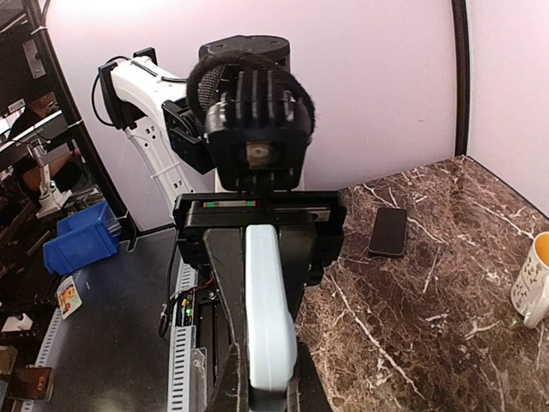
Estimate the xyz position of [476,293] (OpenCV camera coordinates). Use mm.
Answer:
(356, 148, 396)

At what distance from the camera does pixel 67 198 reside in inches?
44.58

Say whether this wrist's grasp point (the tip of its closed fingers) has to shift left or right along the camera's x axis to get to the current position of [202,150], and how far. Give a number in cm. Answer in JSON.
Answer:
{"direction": "left", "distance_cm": 5.6}

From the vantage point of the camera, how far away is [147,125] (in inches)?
17.32

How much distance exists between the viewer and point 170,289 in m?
0.58

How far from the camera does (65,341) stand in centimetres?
50.9

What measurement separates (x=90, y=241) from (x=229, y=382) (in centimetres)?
78.3

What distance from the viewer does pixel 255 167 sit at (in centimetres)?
10.9

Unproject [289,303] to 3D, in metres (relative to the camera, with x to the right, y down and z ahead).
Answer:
(0.011, 0.047, 0.138)

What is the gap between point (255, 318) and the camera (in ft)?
0.27

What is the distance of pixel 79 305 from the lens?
0.59 metres

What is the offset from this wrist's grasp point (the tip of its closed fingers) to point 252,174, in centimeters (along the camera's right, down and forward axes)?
(-0.6, -6.4, 2.0)

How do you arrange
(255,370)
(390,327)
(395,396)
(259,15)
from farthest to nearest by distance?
(259,15) > (390,327) > (395,396) > (255,370)

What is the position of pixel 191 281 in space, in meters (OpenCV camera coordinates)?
(-0.157, 0.158, 0.590)

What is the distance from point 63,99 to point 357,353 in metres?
0.79

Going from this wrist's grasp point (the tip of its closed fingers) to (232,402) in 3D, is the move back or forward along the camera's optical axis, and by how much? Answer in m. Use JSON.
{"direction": "back", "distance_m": 0.033}

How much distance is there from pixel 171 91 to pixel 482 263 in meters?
0.57

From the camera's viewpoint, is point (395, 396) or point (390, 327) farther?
point (390, 327)

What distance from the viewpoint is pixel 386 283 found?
0.48 m

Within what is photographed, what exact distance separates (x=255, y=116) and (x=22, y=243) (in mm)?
3622

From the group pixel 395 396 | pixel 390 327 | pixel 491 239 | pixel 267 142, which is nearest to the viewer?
pixel 267 142

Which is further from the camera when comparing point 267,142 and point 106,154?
point 106,154

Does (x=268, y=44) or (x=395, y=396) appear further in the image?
(x=395, y=396)

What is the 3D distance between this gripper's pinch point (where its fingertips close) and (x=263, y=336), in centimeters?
2.3

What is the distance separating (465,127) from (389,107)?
27.4cm

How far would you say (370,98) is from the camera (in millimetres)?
678

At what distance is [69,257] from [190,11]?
27.46 inches
